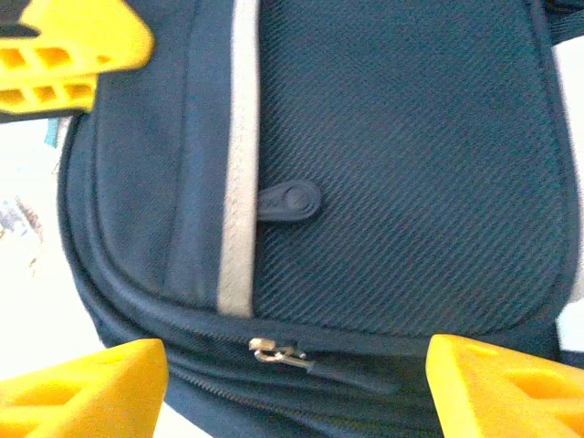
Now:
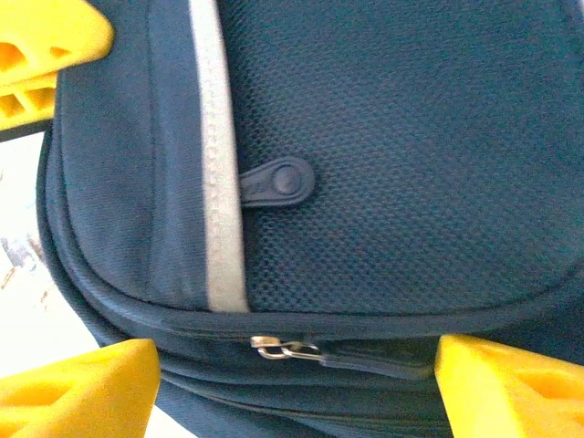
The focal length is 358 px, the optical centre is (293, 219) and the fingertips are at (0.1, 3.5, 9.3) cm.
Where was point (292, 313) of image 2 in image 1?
[289, 322]
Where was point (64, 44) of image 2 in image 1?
[109, 53]
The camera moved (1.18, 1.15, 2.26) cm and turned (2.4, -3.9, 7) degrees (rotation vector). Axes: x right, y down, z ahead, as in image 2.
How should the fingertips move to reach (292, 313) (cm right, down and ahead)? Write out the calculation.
In image 1: (289, 322)
Lens distortion: small
Without the rotation = (289, 322) rotated by (-2.4, 3.9, -7) degrees = (327, 337)
Parallax in x = 327 - 292 = 35 px
Pixels from centre = 327 - 293 = 34 px
Depth = (focal length · move right - pixels from centre · move ahead) / parallax = (358 · 1.18 - 34 · 2.26) / 35 = (422.44 - 76.84) / 35 = 345.6 / 35 = 9.9 cm
Right of the camera = (x - centre x) · depth / focal length = (292 - 293) · 9.9 / 358 = 0.0 cm
Down from the camera = (y - centre y) · depth / focal length = (313 - 219) · 9.9 / 358 = 2.6 cm
Offset = (right, down, depth) - fingertips = (0.0, 2.6, 9.9) - (0.1, 3.5, 9.3) = (-0.1, -0.9, 0.6) cm
Between the fingers? maybe
